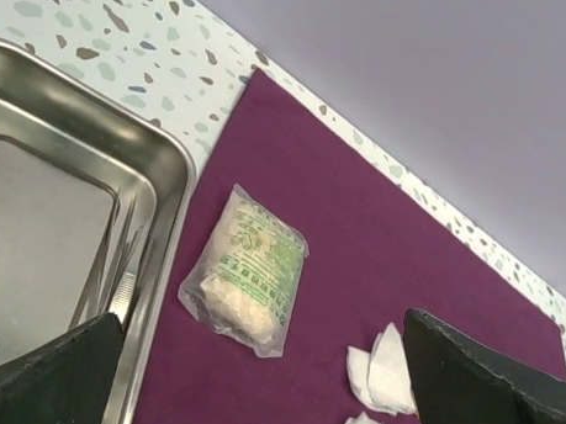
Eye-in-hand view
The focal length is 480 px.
point (x=281, y=176) distance from lens = 47 centimeters
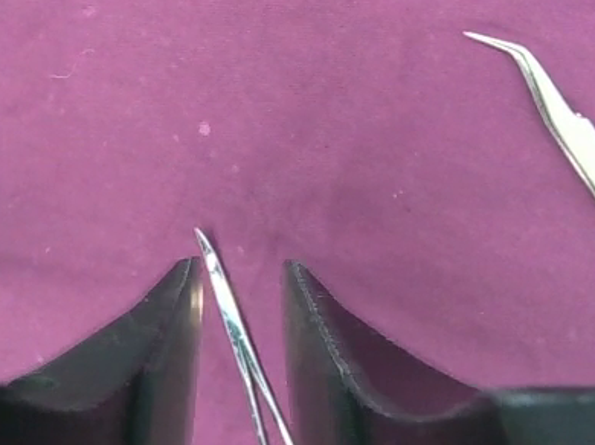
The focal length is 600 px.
point (x=499, y=246) distance from lens = 19 centimeters
